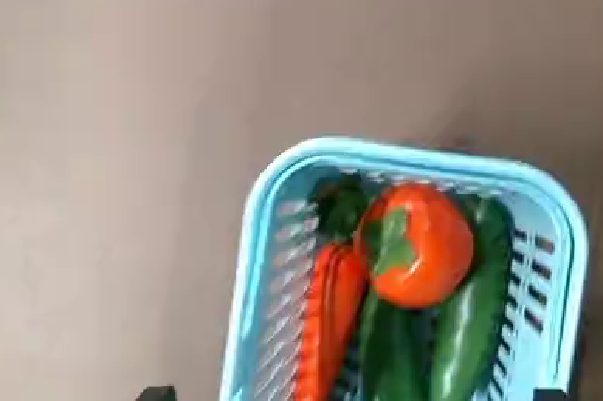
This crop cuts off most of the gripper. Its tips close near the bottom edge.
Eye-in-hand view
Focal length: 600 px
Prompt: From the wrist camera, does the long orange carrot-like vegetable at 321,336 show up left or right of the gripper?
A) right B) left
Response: B

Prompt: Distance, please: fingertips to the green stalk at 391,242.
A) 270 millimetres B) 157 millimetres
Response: A

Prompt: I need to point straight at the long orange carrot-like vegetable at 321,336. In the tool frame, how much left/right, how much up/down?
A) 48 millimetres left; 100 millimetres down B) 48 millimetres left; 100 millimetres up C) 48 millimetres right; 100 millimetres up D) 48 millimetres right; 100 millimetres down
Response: A

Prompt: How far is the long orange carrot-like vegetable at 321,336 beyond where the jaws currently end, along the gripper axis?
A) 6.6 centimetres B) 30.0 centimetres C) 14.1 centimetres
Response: B

